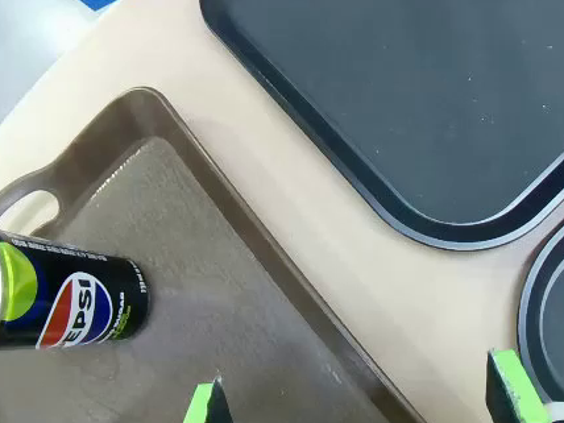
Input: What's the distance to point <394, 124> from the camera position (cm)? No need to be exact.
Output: 25 cm
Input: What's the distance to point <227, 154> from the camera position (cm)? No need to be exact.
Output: 27 cm
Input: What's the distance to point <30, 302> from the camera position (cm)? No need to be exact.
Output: 17 cm
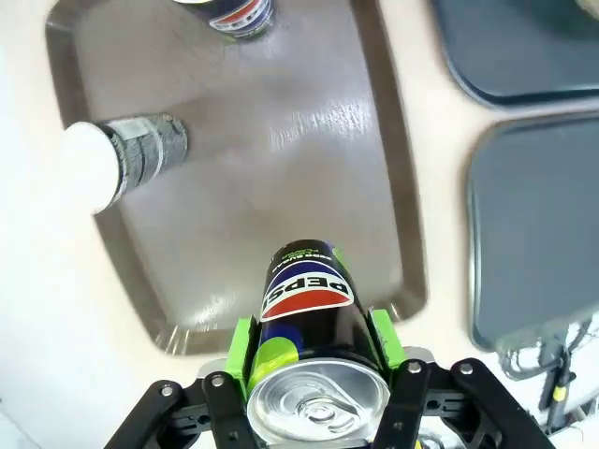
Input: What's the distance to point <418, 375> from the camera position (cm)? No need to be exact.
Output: 9 cm
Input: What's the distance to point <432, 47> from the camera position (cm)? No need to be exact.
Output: 24 cm
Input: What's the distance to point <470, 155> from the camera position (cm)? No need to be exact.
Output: 27 cm
